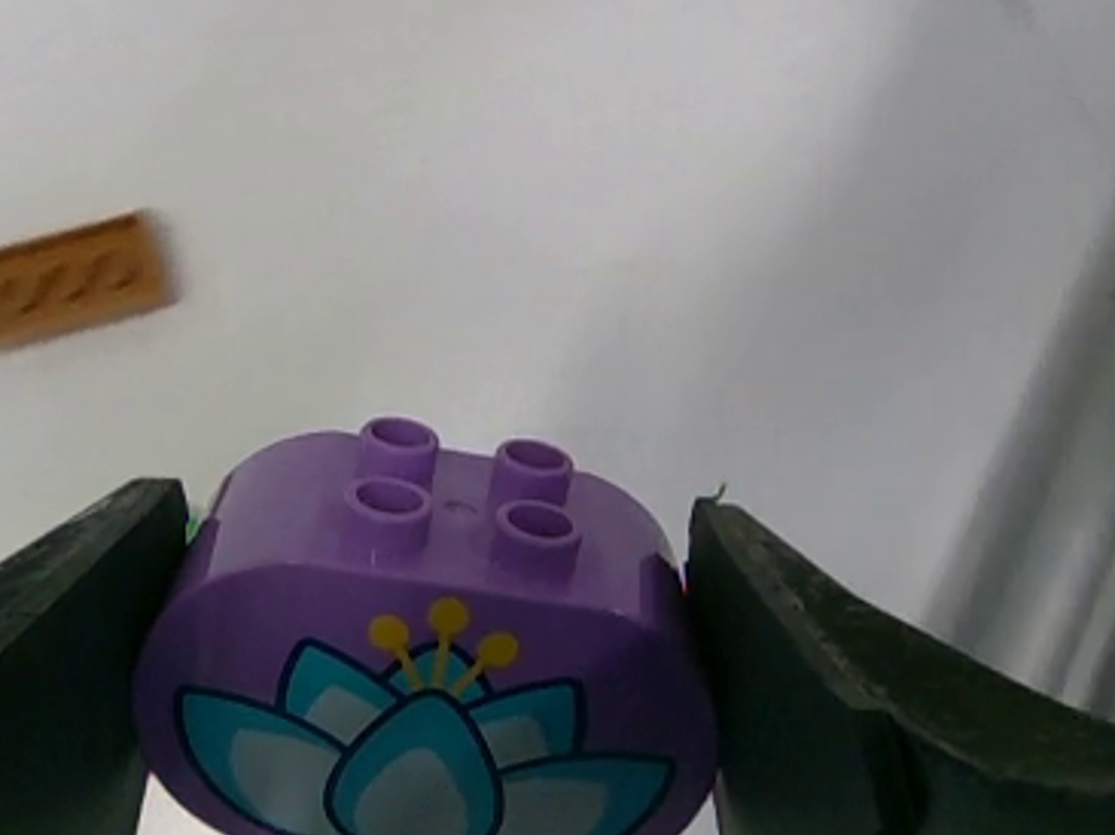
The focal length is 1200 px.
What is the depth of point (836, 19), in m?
0.43
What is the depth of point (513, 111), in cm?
41.6
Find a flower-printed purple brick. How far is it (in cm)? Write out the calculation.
Location: (415, 653)
Edge pixels: (165, 609), (702, 686)
Span in pixels = √((702 - 165)² + (686 - 609)²) = 542 px
Real span ≈ 5.4 cm
Distance from the camera = focal length · real span / span in pixels = 1200 · 5.4 / 542 = 12.0 cm
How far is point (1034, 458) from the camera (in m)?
0.39
